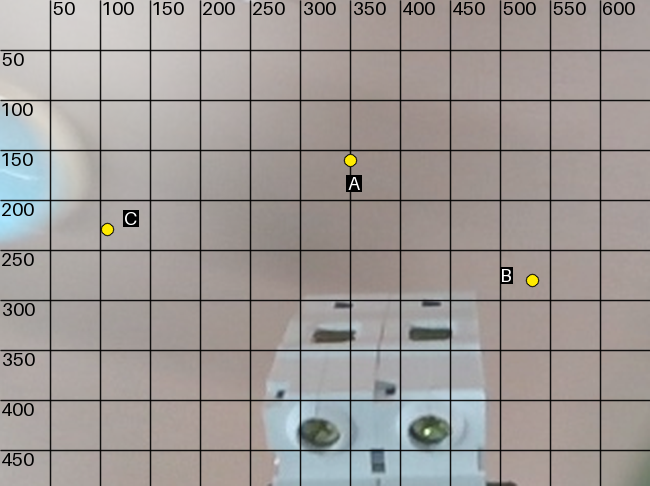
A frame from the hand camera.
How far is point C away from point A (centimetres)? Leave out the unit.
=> 11.4
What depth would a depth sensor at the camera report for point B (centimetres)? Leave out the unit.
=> 31.6
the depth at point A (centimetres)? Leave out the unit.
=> 31.2
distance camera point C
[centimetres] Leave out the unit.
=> 35.6
